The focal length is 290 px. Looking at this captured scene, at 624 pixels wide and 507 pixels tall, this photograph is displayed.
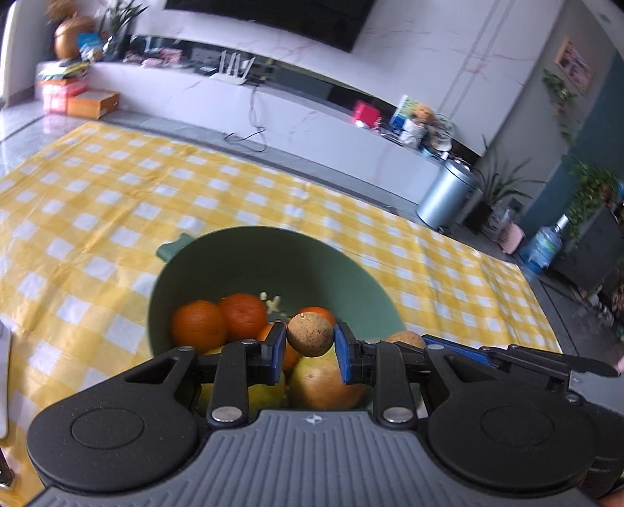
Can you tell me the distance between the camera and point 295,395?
20.6cm

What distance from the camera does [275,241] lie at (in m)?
0.267

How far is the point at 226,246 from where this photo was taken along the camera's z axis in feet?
0.795

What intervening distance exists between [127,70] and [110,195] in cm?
163.7

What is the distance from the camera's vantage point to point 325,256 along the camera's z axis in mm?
276

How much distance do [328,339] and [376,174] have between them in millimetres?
1720

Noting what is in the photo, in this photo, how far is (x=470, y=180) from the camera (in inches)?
57.07

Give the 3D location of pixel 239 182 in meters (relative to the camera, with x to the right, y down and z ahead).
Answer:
(-0.120, -0.127, 0.451)

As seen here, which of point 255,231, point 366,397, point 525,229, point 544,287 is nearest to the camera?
point 366,397

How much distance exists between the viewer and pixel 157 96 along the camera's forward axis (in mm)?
1349

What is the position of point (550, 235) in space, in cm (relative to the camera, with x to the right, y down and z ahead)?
(202.3, -21.3, 187.4)

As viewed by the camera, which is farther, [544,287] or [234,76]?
[544,287]

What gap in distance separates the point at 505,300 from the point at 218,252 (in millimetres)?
583

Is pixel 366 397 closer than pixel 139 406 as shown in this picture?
No

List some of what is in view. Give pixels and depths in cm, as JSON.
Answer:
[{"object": "green bowl", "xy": [273, 265], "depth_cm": 28.0}, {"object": "large yellowish pear-like fruit", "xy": [328, 386], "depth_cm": 19.8}, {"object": "small brown speckled round fruit", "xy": [310, 334], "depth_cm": 13.9}]

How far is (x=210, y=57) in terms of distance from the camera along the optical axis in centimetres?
143.5

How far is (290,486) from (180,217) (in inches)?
14.06

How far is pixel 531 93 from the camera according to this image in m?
1.429
